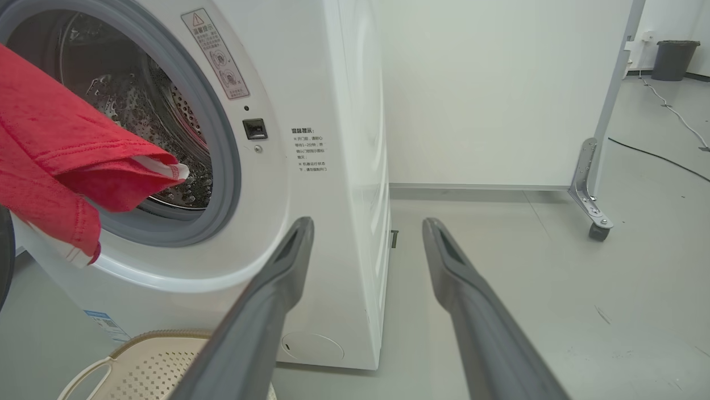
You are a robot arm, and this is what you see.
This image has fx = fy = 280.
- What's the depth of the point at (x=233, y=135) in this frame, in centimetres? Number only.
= 28.8
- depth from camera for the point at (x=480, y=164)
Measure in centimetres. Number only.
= 84.6
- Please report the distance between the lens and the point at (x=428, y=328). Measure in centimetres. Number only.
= 57.0
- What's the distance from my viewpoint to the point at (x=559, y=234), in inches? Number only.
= 30.1
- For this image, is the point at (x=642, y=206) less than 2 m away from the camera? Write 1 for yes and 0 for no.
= 1
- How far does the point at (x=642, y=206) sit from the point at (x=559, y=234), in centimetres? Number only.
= 32.1
